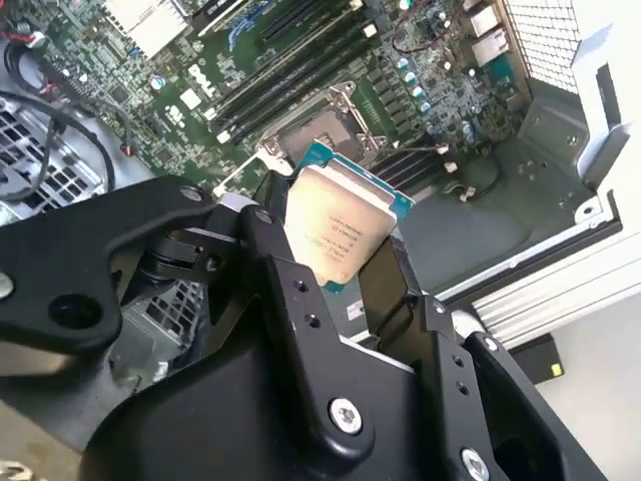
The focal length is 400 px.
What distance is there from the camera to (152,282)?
0.317 ft

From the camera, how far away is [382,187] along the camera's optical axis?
14.3 cm

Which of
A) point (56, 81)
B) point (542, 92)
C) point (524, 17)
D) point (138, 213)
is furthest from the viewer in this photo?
point (56, 81)

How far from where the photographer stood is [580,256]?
0.459 m

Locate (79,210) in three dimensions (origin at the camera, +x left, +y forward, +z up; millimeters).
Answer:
(49, 80, 6)

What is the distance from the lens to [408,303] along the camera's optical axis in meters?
0.126

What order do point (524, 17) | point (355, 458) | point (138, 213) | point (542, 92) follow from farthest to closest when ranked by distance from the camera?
point (542, 92)
point (524, 17)
point (138, 213)
point (355, 458)

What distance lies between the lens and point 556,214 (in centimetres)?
25.3

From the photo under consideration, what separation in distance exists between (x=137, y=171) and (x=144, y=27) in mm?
133

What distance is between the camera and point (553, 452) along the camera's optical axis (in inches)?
3.39

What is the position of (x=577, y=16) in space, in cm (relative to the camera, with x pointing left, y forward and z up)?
(-11.5, 17.6, 10.0)

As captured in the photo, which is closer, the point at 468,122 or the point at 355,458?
the point at 355,458

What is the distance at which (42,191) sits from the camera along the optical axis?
1.071 feet

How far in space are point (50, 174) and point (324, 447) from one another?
381 millimetres

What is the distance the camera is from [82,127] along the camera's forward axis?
33.9 centimetres

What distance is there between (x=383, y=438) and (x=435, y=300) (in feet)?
0.202

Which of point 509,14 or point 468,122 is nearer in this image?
point 509,14

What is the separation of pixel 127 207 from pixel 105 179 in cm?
34.6

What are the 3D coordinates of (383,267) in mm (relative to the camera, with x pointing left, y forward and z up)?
(-23, 144, -10)

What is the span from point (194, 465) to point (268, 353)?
2.6cm

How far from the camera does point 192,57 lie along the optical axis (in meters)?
0.314

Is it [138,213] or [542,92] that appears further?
[542,92]
